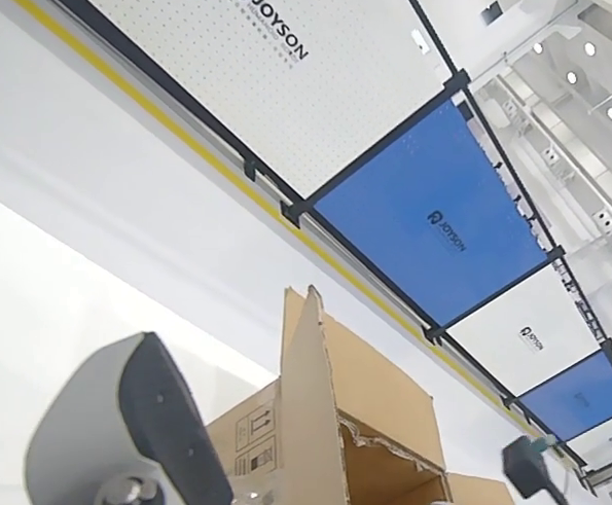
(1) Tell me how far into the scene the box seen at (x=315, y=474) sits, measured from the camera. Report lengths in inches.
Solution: 12 in or so.
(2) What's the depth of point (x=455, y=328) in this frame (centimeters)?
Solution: About 345 cm.
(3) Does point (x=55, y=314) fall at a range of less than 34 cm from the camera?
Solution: no
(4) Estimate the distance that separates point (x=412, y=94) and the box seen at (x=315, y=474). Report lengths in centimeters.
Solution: roughly 239 cm
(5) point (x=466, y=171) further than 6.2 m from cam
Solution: no
